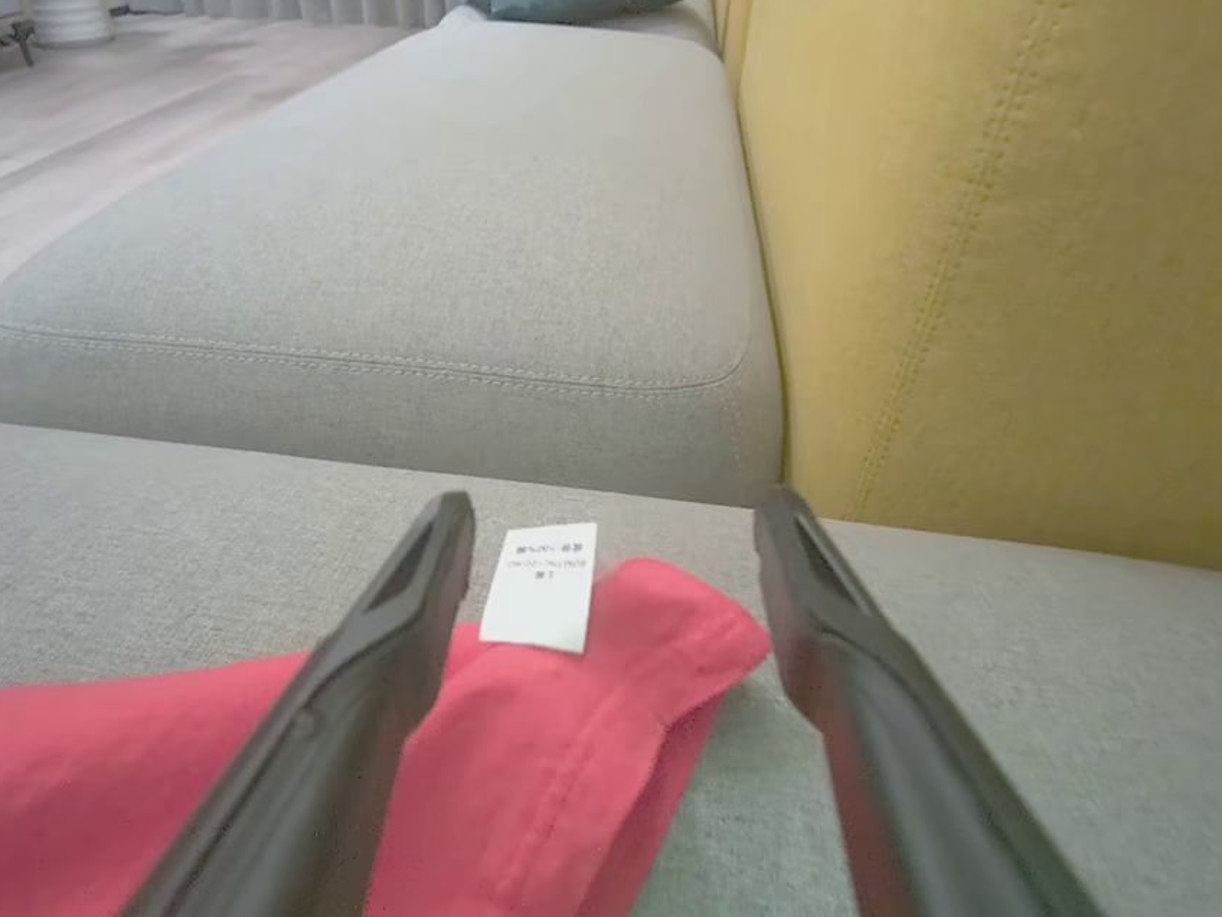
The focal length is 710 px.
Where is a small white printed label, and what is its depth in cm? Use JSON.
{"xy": [542, 584], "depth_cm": 17.5}
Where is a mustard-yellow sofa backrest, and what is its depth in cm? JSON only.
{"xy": [1121, 166], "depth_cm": 26.4}
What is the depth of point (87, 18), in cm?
262.4
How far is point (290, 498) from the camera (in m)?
0.281
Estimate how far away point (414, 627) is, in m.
0.084
